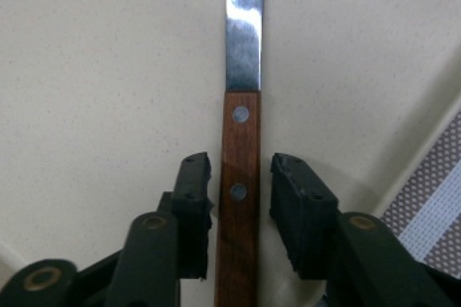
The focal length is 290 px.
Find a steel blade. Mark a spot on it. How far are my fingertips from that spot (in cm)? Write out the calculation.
Where the fingertips would meet: at (238, 181), depth ≈ 11.2 cm
Steel blade: at (243, 57), depth ≈ 11.2 cm
Forward = object depth - fingertip depth = 11.2 - 11.2 = 0.0 cm
Right of the fingertips ≈ 0.2 cm
Down from the fingertips ≈ -4.8 cm
Straight-line distance = √(forward² + right² + down²) = √(0.0² + 0.2² + (-4.8)²) = 4.8 cm
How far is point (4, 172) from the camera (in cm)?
13.2
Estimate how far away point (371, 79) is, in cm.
10.7
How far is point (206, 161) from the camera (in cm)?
9.2
